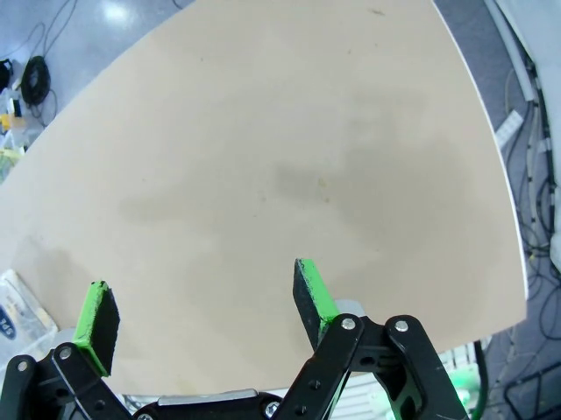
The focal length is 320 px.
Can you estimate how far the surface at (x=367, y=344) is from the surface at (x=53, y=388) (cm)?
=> ~10.9 cm.
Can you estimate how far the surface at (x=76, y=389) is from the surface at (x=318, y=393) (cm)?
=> ~6.8 cm.
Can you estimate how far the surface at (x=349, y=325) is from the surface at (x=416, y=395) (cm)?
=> ~3.3 cm.
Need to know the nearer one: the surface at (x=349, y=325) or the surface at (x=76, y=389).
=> The surface at (x=76, y=389).
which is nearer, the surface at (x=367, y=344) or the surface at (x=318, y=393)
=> The surface at (x=318, y=393).
